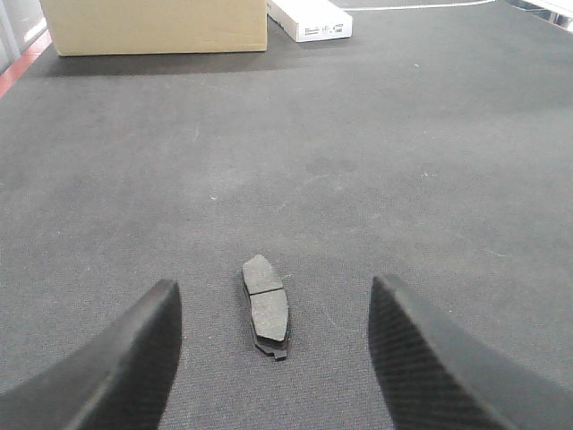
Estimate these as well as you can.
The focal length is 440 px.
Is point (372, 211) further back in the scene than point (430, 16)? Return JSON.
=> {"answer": false}
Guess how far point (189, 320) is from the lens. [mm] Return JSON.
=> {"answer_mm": 389}
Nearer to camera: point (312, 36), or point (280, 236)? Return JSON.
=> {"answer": "point (280, 236)"}
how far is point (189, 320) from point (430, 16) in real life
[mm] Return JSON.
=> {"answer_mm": 1127}
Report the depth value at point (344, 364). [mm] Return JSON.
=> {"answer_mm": 354}
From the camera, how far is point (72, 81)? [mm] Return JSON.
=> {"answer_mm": 849}
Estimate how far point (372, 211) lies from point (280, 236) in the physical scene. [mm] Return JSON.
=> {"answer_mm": 115}
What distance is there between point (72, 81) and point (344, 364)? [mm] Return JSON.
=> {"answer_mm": 752}
